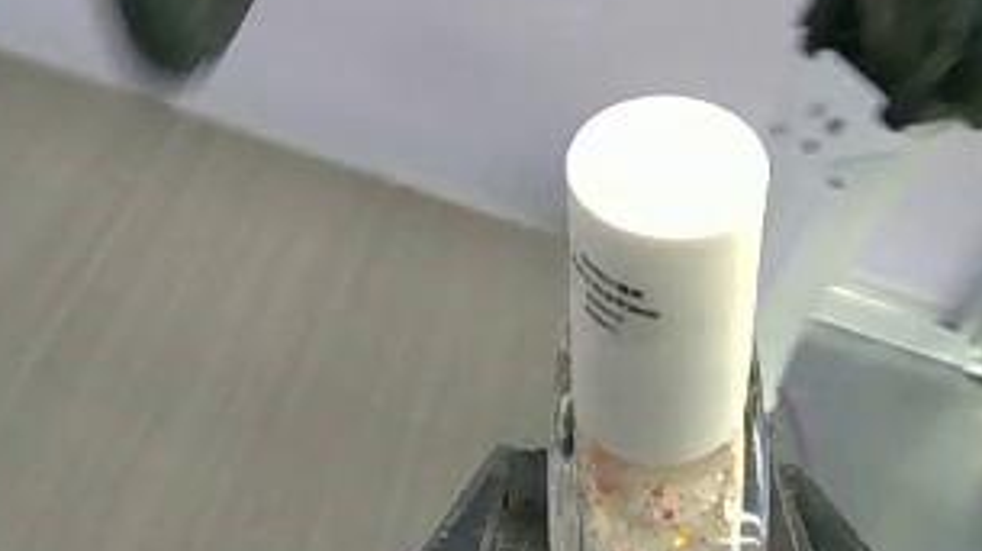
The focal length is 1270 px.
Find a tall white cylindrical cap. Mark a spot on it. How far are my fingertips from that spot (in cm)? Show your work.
Where the fingertips would meet: at (653, 471), depth ≈ 14.9 cm
Tall white cylindrical cap: at (668, 172), depth ≈ 9.6 cm
Ahead = object depth - fingertip depth = 9.6 - 14.9 = -5.3 cm
Right of the fingertips ≈ 0.2 cm
Down from the fingertips ≈ -2.9 cm
Straight-line distance = sqrt(ahead^2 + right^2 + down^2) = sqrt((-5.3)^2 + 0.2^2 + (-2.9)^2) = 6.0 cm
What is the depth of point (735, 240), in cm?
9.6
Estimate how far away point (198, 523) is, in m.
0.64
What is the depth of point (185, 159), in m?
0.81
